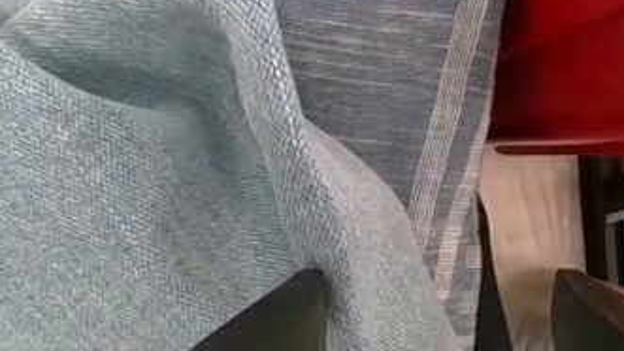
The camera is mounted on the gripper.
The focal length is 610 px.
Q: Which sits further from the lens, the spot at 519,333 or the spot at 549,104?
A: the spot at 519,333
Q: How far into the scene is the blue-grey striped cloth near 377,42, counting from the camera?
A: 171 mm
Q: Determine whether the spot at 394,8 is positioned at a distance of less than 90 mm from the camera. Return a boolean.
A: false
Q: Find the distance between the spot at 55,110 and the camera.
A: 129 mm
